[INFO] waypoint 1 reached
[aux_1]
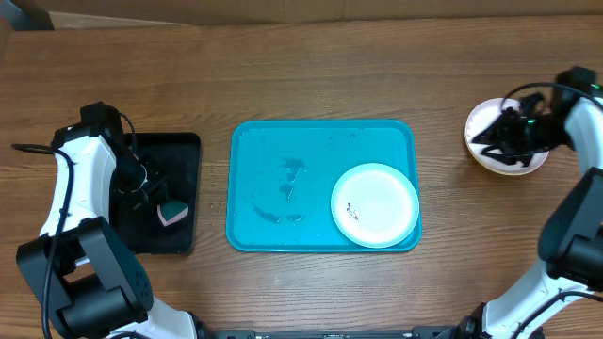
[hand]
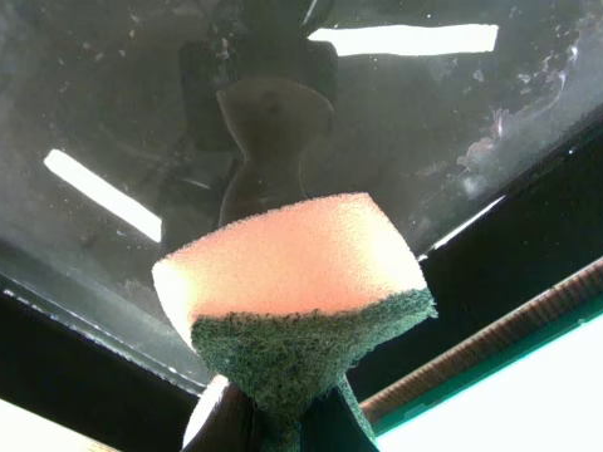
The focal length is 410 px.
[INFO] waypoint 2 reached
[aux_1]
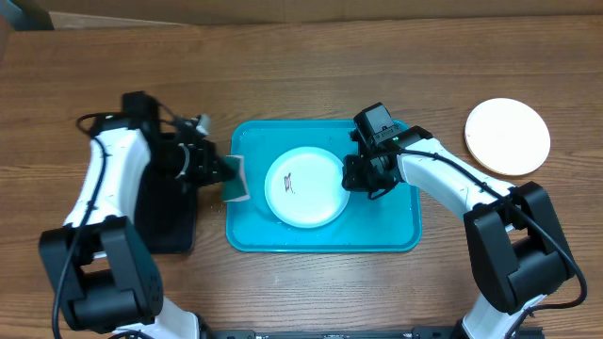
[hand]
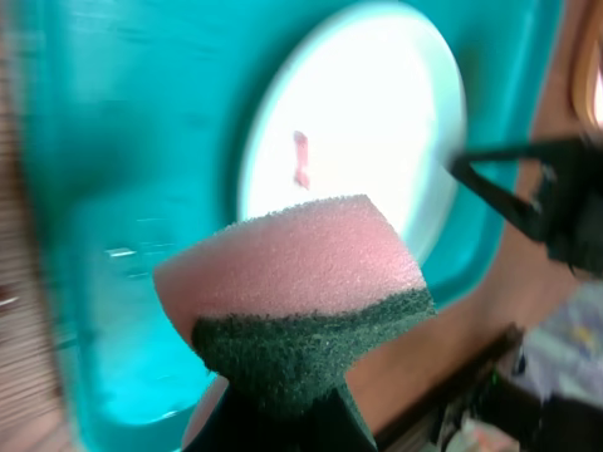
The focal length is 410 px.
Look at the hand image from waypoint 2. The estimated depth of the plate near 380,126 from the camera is 0.261 meters.
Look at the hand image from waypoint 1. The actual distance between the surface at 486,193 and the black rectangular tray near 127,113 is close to 0.130 meters.
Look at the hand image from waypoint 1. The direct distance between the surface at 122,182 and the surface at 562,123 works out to 0.153 meters.
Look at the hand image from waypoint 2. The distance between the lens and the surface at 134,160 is 0.164 meters.
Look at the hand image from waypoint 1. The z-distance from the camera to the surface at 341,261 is 0.087 meters.
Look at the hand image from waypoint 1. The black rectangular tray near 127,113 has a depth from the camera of 0.129 meters.
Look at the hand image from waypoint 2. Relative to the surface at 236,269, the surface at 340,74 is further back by 0.151 meters.
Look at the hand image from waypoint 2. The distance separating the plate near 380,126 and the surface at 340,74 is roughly 0.051 meters.
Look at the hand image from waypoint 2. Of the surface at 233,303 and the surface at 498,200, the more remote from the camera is the surface at 498,200.
